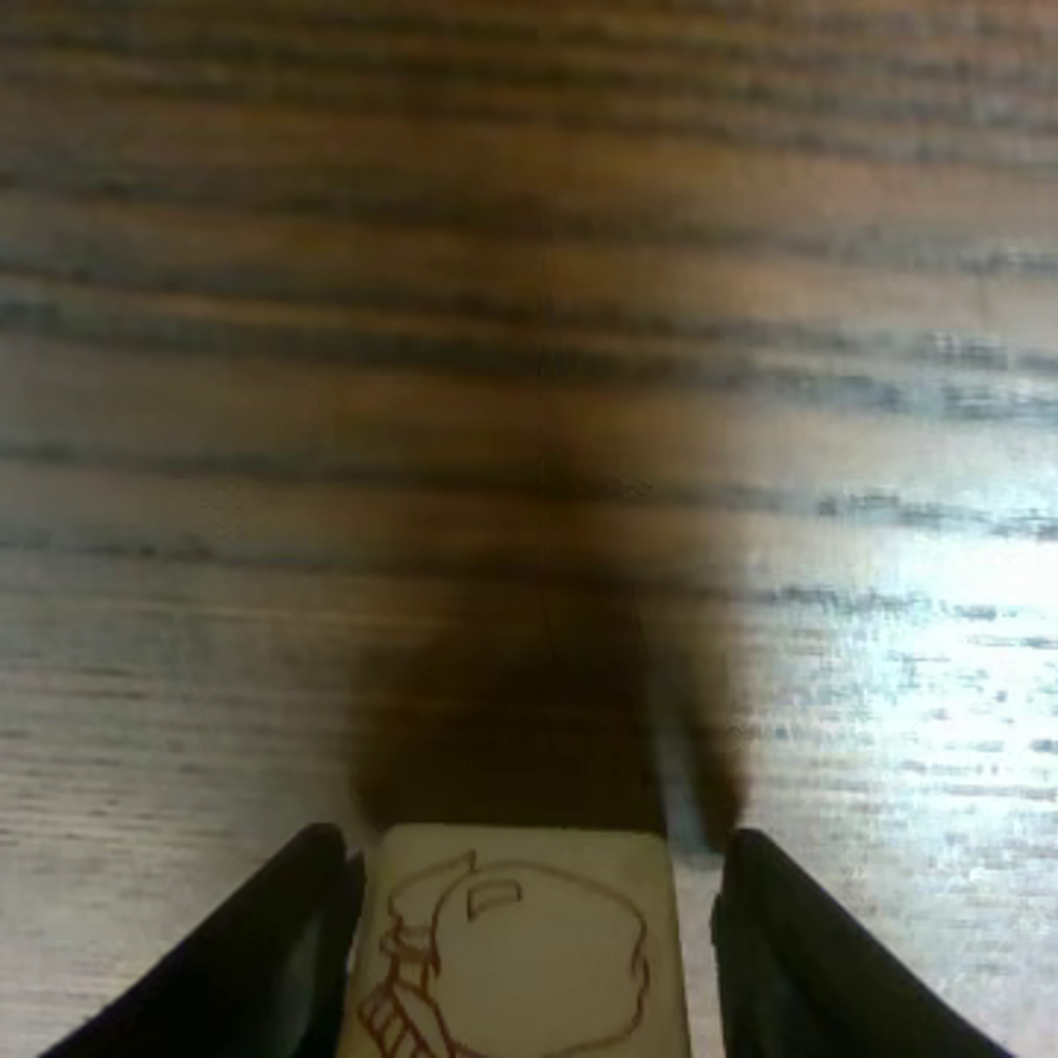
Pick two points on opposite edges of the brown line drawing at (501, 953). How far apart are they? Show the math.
Actual size ≈ 2.3 cm
Edge pixels: (380, 953), (645, 953)
Size in pixels = 645 - 380 = 265 px
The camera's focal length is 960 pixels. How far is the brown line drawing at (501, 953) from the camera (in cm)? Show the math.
Distance = focal length × actual size / size in pixels = 960 × 2.3 / 265 = 8.3 cm
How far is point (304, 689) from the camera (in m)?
0.09
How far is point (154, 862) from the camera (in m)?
0.10
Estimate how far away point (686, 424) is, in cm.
7.6
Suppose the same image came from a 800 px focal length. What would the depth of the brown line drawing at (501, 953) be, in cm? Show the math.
Distance = focal length × actual size / size in pixels = 800 × 2.3 / 265 = 6.9 cm
